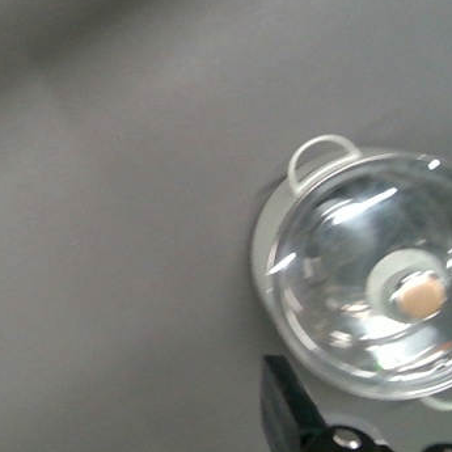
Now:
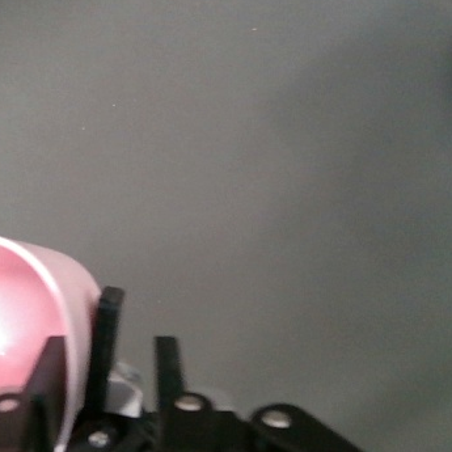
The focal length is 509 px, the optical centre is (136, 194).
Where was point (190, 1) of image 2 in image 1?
[27, 214]
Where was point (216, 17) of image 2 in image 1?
[46, 229]
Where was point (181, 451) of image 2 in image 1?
on the gripper
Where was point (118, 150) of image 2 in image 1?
out of view
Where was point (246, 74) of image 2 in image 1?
[65, 275]
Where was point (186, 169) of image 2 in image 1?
[11, 342]
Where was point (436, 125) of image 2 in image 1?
[214, 342]
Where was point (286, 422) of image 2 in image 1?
on the gripper
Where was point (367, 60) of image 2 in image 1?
[160, 282]
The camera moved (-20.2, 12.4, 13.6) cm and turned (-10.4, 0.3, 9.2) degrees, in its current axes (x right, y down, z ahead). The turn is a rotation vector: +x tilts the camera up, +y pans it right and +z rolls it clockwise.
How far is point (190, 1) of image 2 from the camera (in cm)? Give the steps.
In image 1: (27, 214)
Lens distortion: small
Corrected for the turn = (27, 214) rotated by (10.4, -0.3, -9.2) degrees = (21, 139)
Shift in x = 21 - 190 = -169 px
Pixels from centre = 21 - 136 = -115 px
Depth = (focal length * move right - pixels from centre * move ahead) / shift = (509 * (-20.2) - (-115) * 13.6) / (-169) = (-10281.8 - (-1564)) / (-169) = -8717.8 / (-169) = 51.6 cm
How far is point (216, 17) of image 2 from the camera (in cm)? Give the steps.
In image 1: (46, 229)
Lens distortion: small
Corrected for the turn = (46, 229) rotated by (10.4, -0.3, -9.2) degrees = (42, 151)
Shift in x = 42 - 216 = -174 px
Pixels from centre = 42 - 136 = -94 px
Depth = (focal length * move right - pixels from centre * move ahead) / shift = (509 * (-20.2) - (-94) * 13.6) / (-174) = (-10281.8 - (-1278.4)) / (-174) = -9003.4 / (-174) = 51.7 cm
